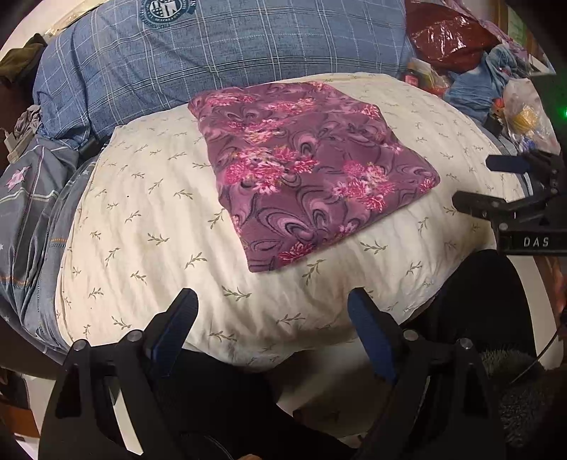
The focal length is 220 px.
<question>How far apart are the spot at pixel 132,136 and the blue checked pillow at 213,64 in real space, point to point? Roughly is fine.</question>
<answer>Close to 25 centimetres.</answer>
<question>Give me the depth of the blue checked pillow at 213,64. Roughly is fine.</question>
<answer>Depth: 37 centimetres.</answer>
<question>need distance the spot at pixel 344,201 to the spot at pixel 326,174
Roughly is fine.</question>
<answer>3 centimetres or so.</answer>
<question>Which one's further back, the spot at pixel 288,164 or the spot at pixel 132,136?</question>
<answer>The spot at pixel 132,136, by depth.</answer>
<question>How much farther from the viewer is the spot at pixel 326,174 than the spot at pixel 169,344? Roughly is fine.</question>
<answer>Close to 10 centimetres.</answer>
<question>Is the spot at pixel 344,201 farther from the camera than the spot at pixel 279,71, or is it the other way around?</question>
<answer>The spot at pixel 279,71 is further.</answer>
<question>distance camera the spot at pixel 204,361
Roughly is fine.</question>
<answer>Somewhere near 16 centimetres.</answer>
